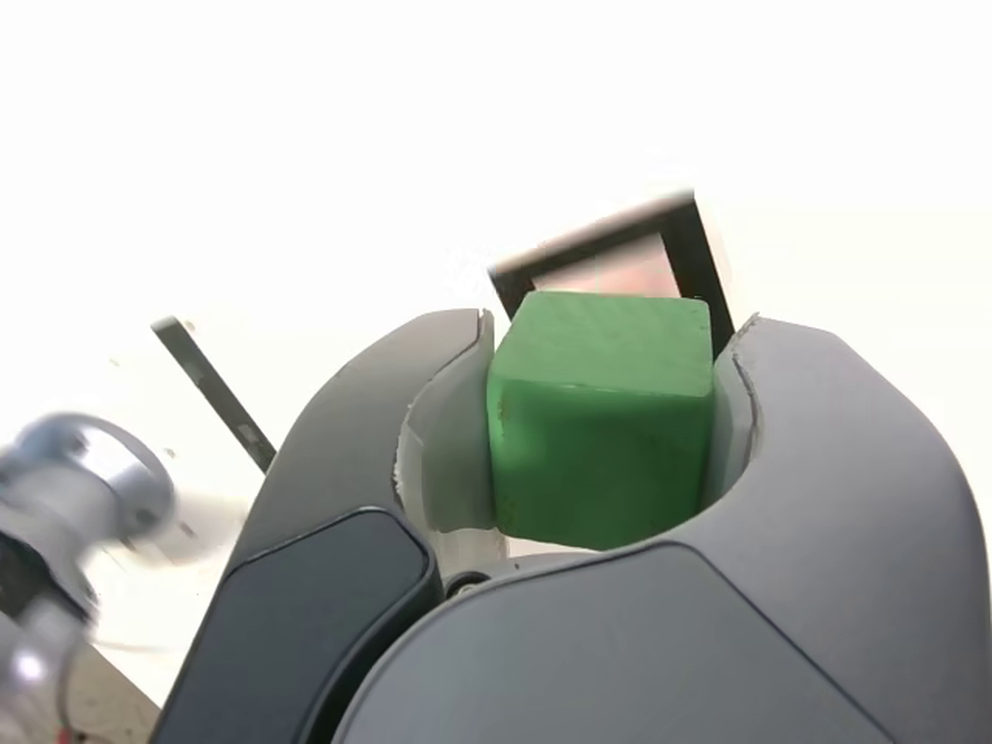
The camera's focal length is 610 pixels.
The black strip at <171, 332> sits 33.4cm from the camera.
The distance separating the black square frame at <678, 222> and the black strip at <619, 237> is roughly 2.6cm.
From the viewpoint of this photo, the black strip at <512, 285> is 28.7cm away.
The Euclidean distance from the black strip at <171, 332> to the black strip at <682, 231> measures 27.3cm.
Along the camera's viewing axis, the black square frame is 26.0cm out.
